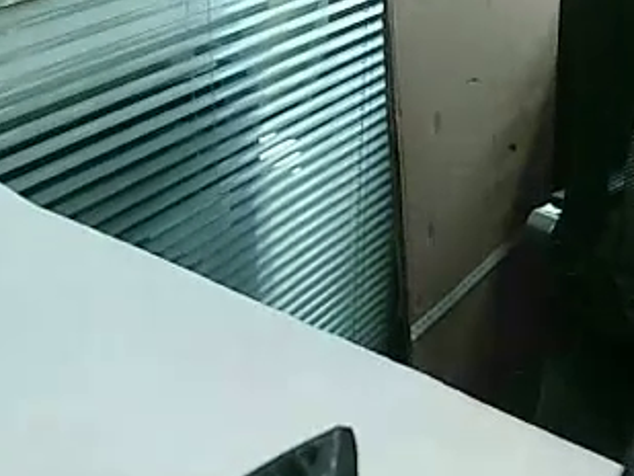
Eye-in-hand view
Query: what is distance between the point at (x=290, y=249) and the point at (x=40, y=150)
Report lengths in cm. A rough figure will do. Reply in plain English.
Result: Straight-line distance, the point at (x=290, y=249) to the point at (x=40, y=150): 32 cm.
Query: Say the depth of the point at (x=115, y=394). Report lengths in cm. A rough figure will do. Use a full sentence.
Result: Looking through the camera, the point at (x=115, y=394) is about 52 cm away.
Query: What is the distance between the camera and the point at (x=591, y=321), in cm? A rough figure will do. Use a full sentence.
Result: The z-distance from the camera to the point at (x=591, y=321) is 74 cm.
